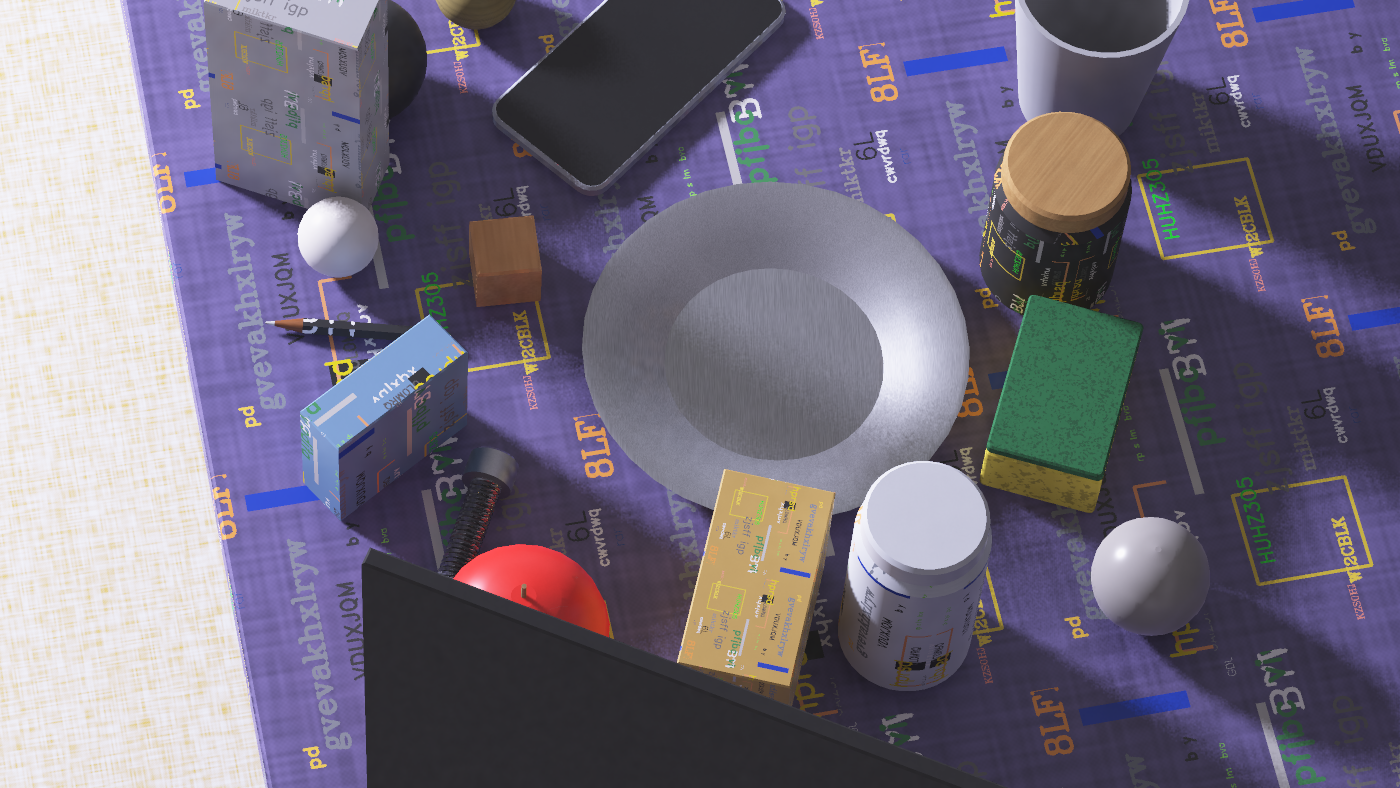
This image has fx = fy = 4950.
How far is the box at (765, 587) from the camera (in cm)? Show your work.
True span: about 5.5 cm
Opposite edges: (699, 573), (815, 599)
Span in pixels = sqrt((815 - 699)^2 + (599 - 573)^2) = 119 px
Depth = focal length * true span / span in pixels = 4950 * 5.5 / 119 = 228.8 cm
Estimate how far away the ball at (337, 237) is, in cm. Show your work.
True span: about 3.9 cm
Opposite edges: (298, 237), (378, 237)
Span in pixels = 378 - 298 = 80 px
Depth = focal length * true span / span in pixels = 4950 * 3.9 / 80 = 241.3 cm
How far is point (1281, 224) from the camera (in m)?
2.494
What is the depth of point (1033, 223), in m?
2.386
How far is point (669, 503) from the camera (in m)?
2.402
